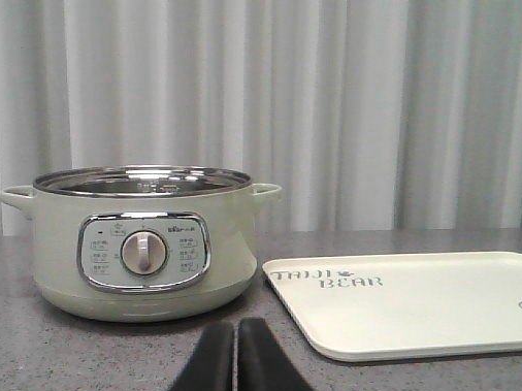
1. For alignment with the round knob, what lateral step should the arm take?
70 mm left, more or less.
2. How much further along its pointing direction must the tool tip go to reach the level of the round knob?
I'd say 303 mm.
